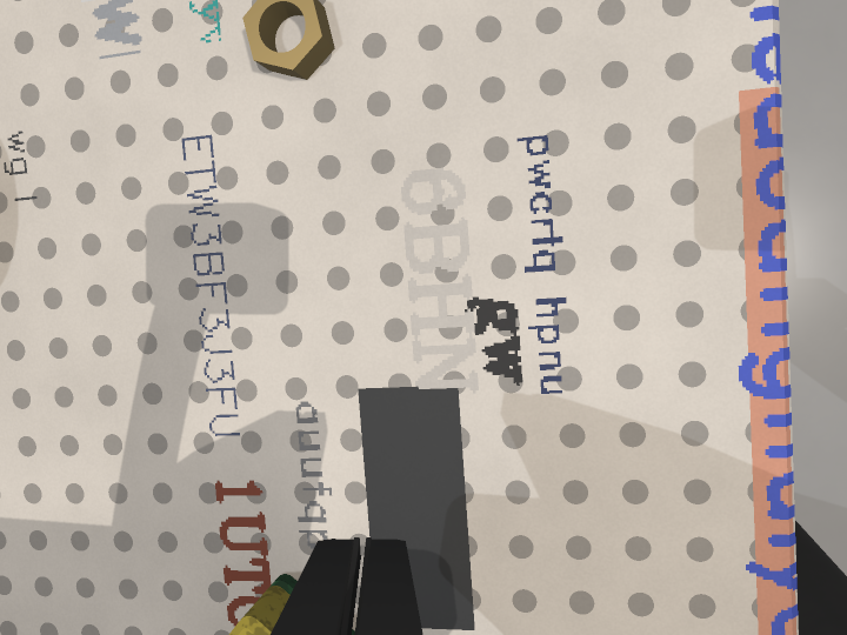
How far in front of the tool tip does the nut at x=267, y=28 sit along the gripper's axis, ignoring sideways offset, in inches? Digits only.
4.6
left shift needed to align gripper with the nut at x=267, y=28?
Yes.
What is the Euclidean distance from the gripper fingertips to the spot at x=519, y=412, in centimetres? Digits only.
8.5
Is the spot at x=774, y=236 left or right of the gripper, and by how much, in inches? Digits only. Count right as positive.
3.6
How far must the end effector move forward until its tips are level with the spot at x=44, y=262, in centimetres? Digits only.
11.2
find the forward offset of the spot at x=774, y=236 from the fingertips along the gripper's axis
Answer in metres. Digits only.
0.079
